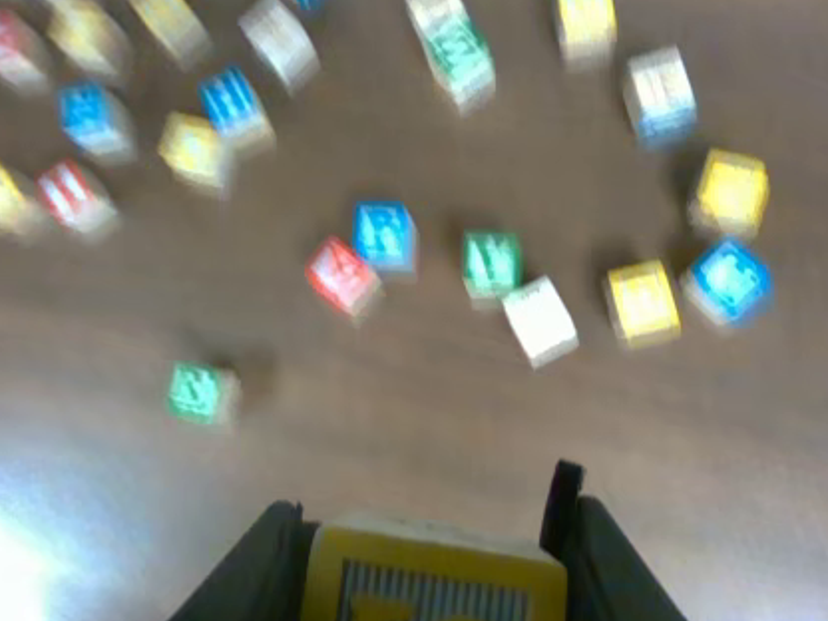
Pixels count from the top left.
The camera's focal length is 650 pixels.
[request] With an aperture of 3 cm, is the gripper too narrow for the yellow-faced wooden cube at [194, 152]?
A. No
B. Yes
[reply] B
[request] For the yellow cube at [729, 204] to end up at the yellow-faced wooden cube at [194, 152], does it shift right or left?
A. right
B. left
[reply] B
[request] Looking through the camera, how would the blue cube at [729, 277] have to move, left/right, up/down and forward/back, to end up at the yellow-faced wooden cube at [194, 152]?
A. left: 31.4 cm, up: 8.5 cm and forward: 7.1 cm
B. right: 31.4 cm, up: 8.5 cm and forward: 7.1 cm
C. right: 31.4 cm, down: 8.5 cm and forward: 7.1 cm
D. left: 31.4 cm, down: 8.5 cm and forward: 7.1 cm
[reply] A
